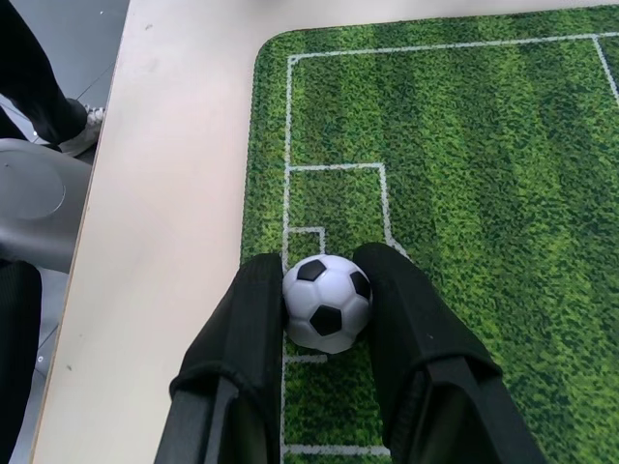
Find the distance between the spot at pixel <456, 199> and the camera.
About 4.3 in
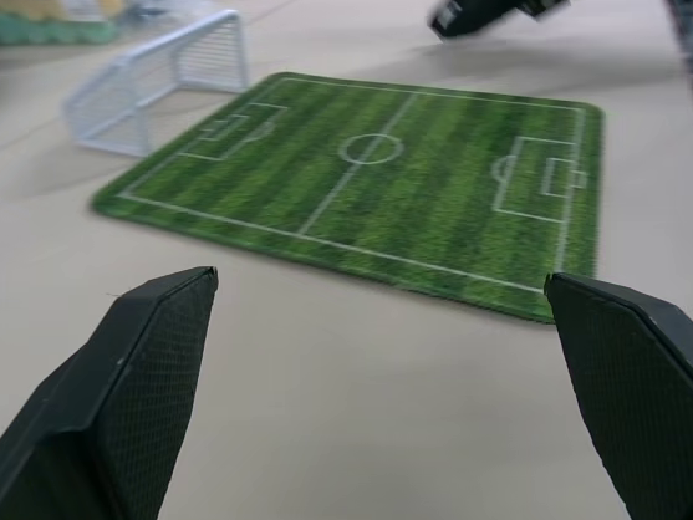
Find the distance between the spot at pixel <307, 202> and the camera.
About 9.3 in
